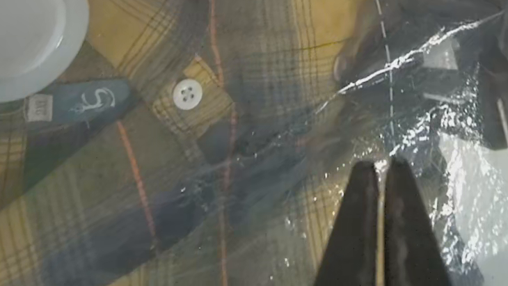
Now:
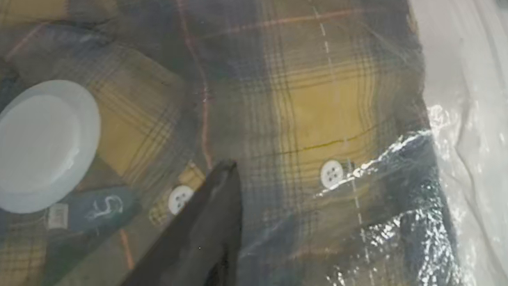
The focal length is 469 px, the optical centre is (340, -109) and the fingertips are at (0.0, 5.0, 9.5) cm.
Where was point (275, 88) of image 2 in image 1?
out of view
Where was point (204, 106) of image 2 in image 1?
out of view
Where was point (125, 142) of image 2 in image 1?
[121, 30]
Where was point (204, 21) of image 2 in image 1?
out of view
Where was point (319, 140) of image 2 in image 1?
[339, 36]
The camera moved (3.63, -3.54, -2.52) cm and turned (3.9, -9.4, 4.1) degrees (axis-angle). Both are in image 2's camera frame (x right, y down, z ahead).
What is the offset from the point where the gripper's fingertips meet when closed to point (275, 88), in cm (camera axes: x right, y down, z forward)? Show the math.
Match in image 1: out of view, so can't triangulate
Depth ≈ 22.5 cm
Right of the camera ≈ -3.2 cm
Down from the camera ≈ 8.9 cm
From the fingertips = (right, down, depth) - fingertips = (-3.2, 8.9, 22.5) - (0.0, 5.0, 9.5) = (-3.2, 3.9, 13.0) cm
Is that point where the fingertips would close? no
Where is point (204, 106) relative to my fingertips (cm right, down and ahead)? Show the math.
Match in image 1: out of view, so can't triangulate
Depth ≈ 21.9 cm
Right of the camera ≈ -6.4 cm
Down from the camera ≈ 9.4 cm
From the fingertips = (right, down, depth) - fingertips = (-6.4, 9.4, 21.9) - (0.0, 5.0, 9.5) = (-6.4, 4.4, 12.4) cm
Is that point where the fingertips would close? no
